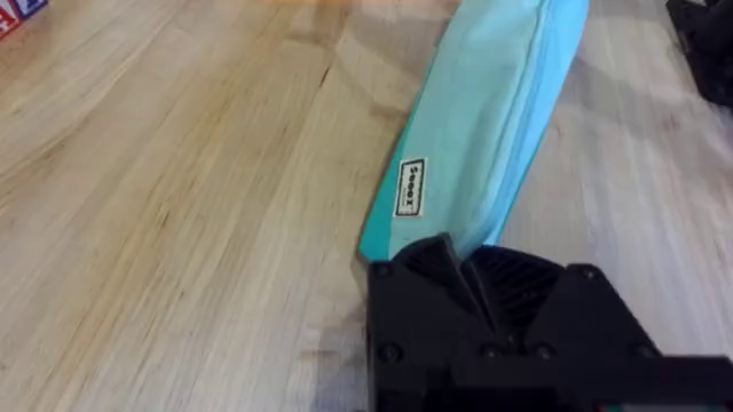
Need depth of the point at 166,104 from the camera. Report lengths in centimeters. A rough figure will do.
30 cm

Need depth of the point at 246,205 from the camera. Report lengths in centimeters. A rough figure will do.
27 cm

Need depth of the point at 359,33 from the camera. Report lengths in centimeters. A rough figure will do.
39 cm

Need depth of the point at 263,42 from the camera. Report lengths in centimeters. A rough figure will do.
36 cm

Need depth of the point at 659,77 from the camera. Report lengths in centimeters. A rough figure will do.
46 cm

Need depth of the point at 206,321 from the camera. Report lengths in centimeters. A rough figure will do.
23 cm

